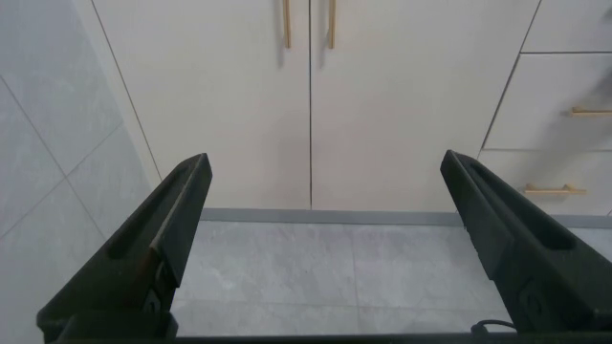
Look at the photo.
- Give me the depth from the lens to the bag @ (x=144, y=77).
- Not in view.
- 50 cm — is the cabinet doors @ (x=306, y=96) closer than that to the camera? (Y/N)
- N.
